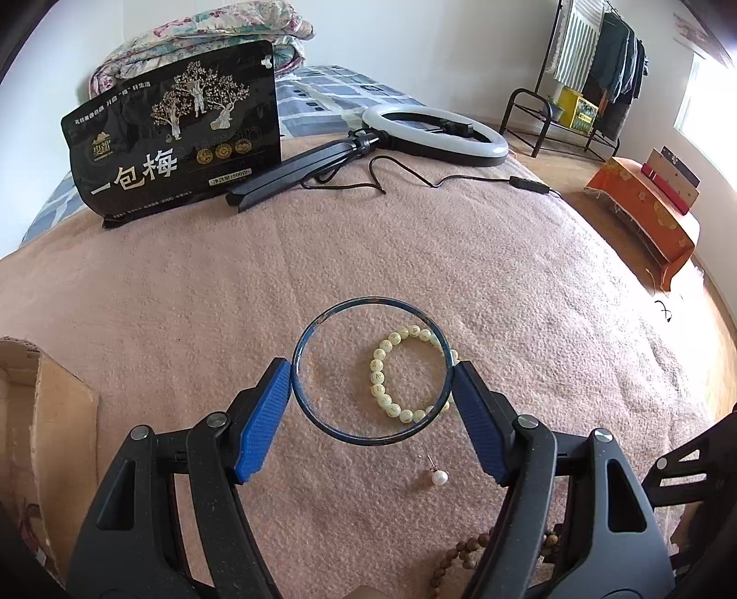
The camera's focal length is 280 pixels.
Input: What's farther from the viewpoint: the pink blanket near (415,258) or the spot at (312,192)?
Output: The spot at (312,192), I'd say.
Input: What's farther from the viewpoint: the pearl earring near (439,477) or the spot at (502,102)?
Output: The spot at (502,102), I'd say.
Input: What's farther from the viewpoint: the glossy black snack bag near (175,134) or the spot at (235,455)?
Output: The glossy black snack bag near (175,134), I'd say.
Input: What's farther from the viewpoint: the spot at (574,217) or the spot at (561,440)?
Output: The spot at (574,217), I'd say.
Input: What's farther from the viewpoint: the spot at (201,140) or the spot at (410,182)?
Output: The spot at (410,182), I'd say.
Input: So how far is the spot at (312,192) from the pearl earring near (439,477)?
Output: That's roughly 26.4 centimeters.
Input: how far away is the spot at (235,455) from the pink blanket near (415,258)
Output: 19.5 centimeters
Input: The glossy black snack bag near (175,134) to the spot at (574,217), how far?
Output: My estimate is 50.4 centimeters.
